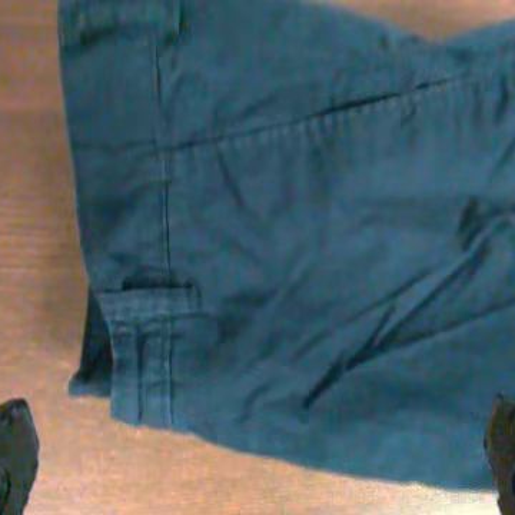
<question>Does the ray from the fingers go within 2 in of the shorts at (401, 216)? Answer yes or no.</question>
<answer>no</answer>
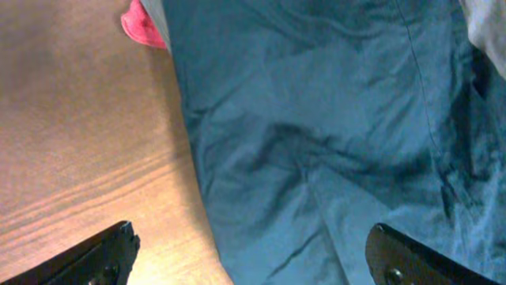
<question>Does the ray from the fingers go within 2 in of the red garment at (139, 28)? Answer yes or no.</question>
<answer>no</answer>
